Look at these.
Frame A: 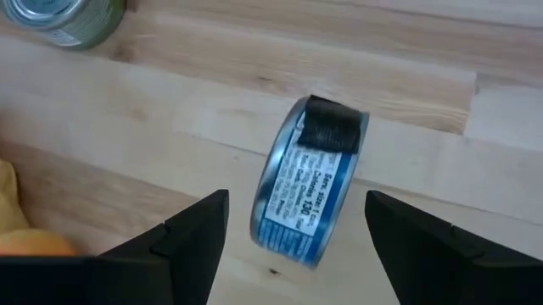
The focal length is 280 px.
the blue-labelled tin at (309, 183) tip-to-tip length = 7cm
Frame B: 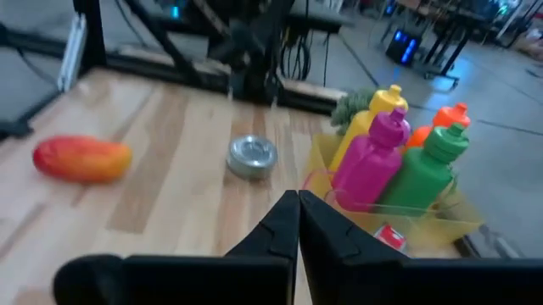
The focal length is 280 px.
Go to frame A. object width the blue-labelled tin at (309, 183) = 3cm
